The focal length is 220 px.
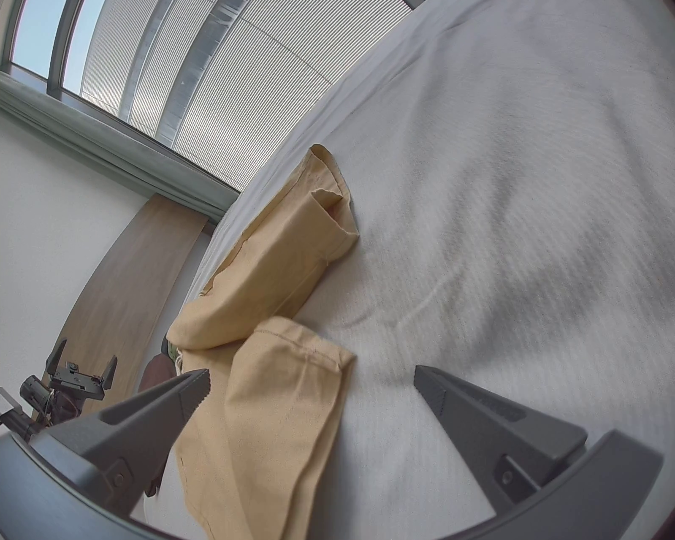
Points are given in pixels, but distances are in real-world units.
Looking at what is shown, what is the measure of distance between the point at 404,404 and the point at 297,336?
0.07m

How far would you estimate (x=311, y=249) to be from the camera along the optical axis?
0.13m

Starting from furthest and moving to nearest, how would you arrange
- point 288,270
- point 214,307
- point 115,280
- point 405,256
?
point 115,280, point 214,307, point 288,270, point 405,256

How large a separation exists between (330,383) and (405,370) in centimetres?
4.0

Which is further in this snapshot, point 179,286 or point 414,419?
point 179,286

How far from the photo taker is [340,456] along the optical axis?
0.08m

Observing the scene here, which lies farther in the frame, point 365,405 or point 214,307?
point 214,307

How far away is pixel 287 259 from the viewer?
0.422ft

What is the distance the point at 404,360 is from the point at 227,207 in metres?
1.36

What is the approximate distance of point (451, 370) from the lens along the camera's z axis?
7.0cm

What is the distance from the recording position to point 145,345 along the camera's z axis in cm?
70.9

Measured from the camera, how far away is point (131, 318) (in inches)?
27.92

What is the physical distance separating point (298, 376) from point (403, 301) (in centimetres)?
6.6

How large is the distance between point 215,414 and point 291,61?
1.25 m

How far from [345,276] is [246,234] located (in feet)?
0.90

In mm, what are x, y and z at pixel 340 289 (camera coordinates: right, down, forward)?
(2, 12, 135)

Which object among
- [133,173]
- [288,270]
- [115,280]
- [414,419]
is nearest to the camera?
[414,419]

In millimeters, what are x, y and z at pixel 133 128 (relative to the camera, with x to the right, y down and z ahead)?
(-1198, -854, 811)

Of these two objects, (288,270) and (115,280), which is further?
(115,280)

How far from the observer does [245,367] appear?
11.7cm

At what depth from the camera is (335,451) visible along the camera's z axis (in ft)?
0.28

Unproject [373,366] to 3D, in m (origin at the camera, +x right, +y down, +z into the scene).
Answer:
(0.017, 0.044, 0.096)

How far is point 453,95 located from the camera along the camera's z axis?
0.13 metres
